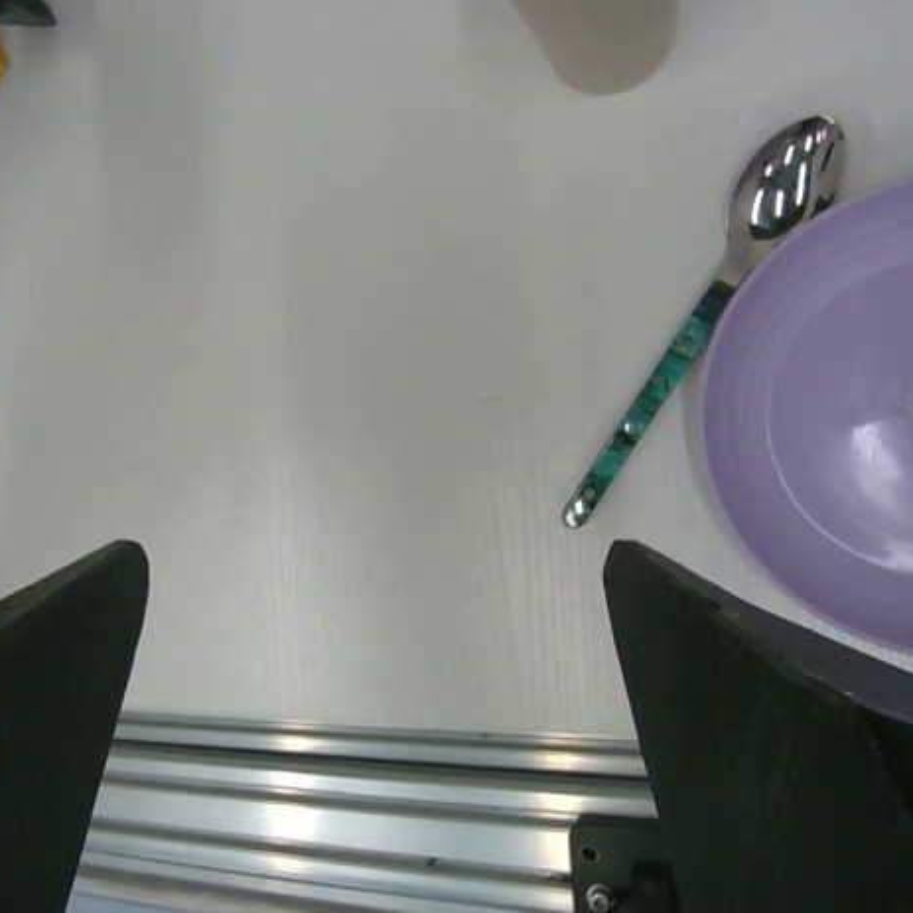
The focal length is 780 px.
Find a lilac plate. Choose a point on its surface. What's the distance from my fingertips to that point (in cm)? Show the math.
Where the fingertips would meet: at (372, 551), depth ≈ 14.9 cm
Lilac plate: at (862, 391), depth ≈ 33.9 cm
Forward = object depth − fingertip depth = 33.9 − 14.9 = 19.0 cm
Right of the fingertips ≈ 21.2 cm
Down from the fingertips ≈ -4.5 cm
Total distance = √(forward² + right² + down²) = √(19.0² + 21.2² + (-4.5)²) = 28.8 cm
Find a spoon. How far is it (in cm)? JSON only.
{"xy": [789, 182], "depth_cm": 33.2}
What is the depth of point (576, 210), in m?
0.386
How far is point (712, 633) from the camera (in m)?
0.102
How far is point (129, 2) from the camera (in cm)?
49.1
